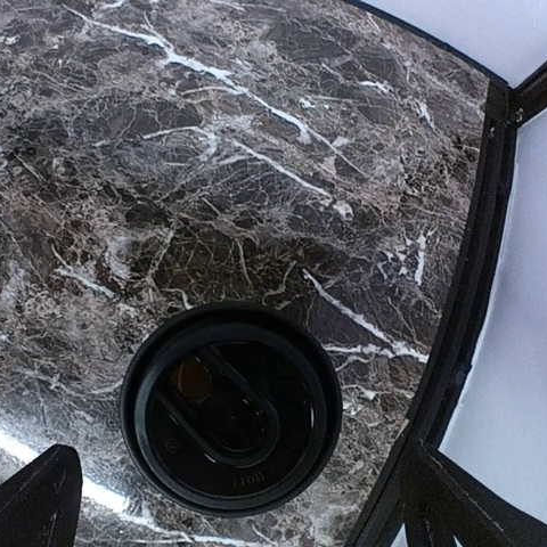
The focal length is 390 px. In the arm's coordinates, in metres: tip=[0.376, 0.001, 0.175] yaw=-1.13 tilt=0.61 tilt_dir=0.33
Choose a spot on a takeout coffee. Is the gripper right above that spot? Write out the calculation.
Takeout coffee: at (233, 416)
Going straight down, the gripper lands at: (231, 434)
Gap right in the image ≈ 0.001 m
Gap up in the image ≈ 0.006 m
Image right, in the arm's axes = (cos(yaw), sin(yaw)) = (cos(-1.13), sin(-1.13)) = (0.427, -0.904)
Image up, in the arm's axes = (-sin(yaw), cos(yaw)) = (0.904, 0.427)
Move = gap right × image right + gap up × image up = 0.001 × (0.427, -0.904) + 0.006 × (0.904, 0.427) = (0.006, 0.002) m
New position = tip + move = (0.376, 0.001) + (0.006, 0.002) = (0.382, 0.003) m
Length of the move = √(0.006² + 0.002²) = 0.006 m
Lined up (within 0.02 m)? 0.006 < 0.02, so yes
